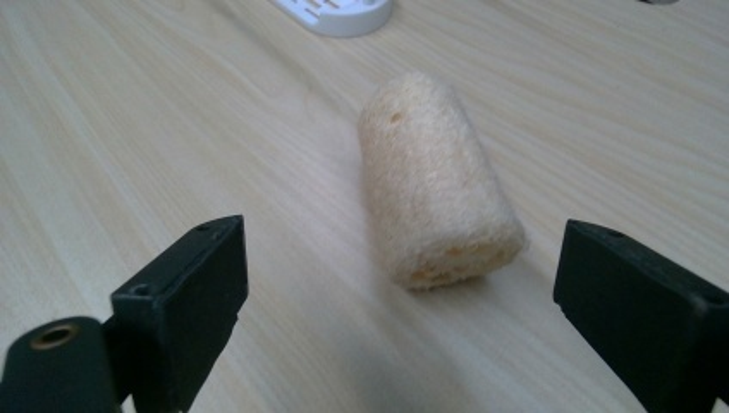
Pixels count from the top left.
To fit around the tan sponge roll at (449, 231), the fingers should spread 47 millimeters.
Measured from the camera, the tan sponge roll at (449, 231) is 116 millimeters away.
